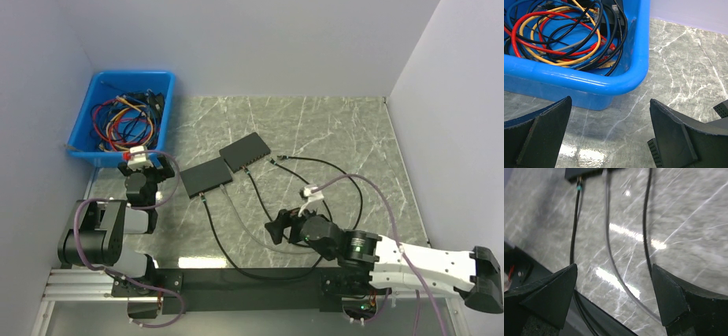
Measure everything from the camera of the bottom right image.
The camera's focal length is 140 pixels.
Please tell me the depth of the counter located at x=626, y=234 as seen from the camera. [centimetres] ~27.8 centimetres
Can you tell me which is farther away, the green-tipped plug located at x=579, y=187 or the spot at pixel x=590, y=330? the green-tipped plug located at x=579, y=187
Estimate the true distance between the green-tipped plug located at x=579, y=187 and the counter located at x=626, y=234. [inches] ~7.0 inches
